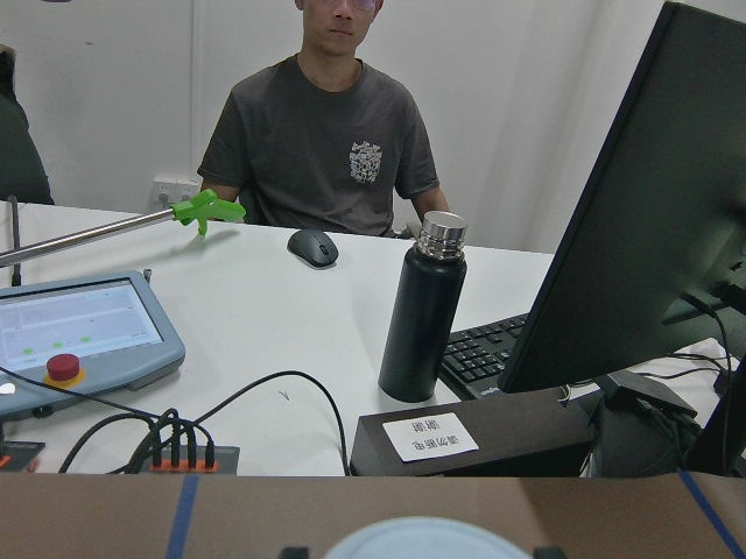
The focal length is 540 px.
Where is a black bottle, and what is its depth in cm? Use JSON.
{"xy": [434, 270], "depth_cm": 56.8}
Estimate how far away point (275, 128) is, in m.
1.200
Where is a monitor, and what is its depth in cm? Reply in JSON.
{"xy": [656, 232], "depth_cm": 43.3}
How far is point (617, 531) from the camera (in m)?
0.398
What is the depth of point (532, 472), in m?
0.522
